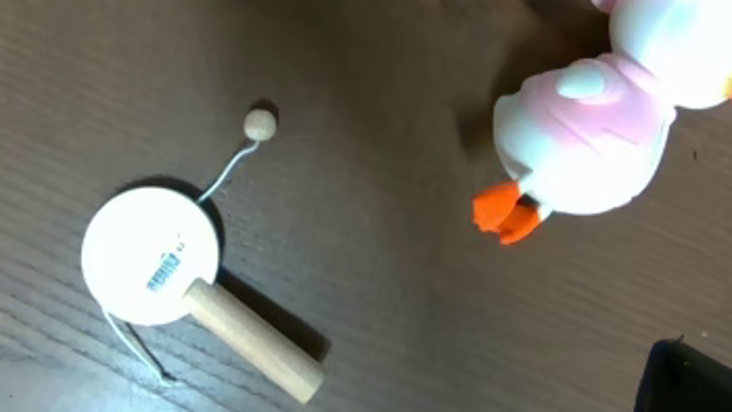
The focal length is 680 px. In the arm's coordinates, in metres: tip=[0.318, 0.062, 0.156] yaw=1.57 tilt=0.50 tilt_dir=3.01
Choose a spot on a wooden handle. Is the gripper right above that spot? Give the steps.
Wooden handle: pixel (226, 316)
Going straight down, the gripper lands at: (269, 242)
Error right in the picture ~ -0.016 m
Error up in the picture ~ -0.026 m
Picture right, in the arm's axes = (cos(yaw), sin(yaw)) = (cos(1.57), sin(1.57)) = (0.001, 1.000)
Picture up, in the arm's axes = (-sin(yaw), cos(yaw)) = (-1.000, 0.001)
Move = error right * picture right + error up * picture up = -0.016 * (0.001, 1.000) + (-0.026) * (-1.000, 0.001) = (0.026, -0.016) m
Goal = tip + move = (0.318, 0.062) + (0.026, -0.016) = (0.344, 0.046) m
Distance to move = sqrt(0.026**2 + (-0.016)**2) = 0.031 m
Lined up (within 0.02 m)? 0.031 >= 0.02, so no
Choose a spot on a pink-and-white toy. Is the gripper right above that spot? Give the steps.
Pink-and-white toy: pixel (701, 21)
Going straight down, the gripper lands at: (269, 242)
Error right in the picture ~ 0.136 m
Error up in the picture ~ 0.077 m
Picture right, in the arm's axes = (cos(yaw), sin(yaw)) = (cos(1.57), sin(1.57)) = (0.001, 1.000)
Picture up, in the arm's axes = (-sin(yaw), cos(yaw)) = (-1.000, 0.001)
Move = error right * picture right + error up * picture up = 0.136 * (0.001, 1.000) + 0.077 * (-1.000, 0.001) = (-0.077, 0.136) m
Goal = tip + move = (0.318, 0.062) + (-0.077, 0.136) = (0.241, 0.198) m
Distance to move = sqrt((-0.077)**2 + 0.136**2) = 0.156 m
Lined up (within 0.02 m)? 0.156 >= 0.02, so no
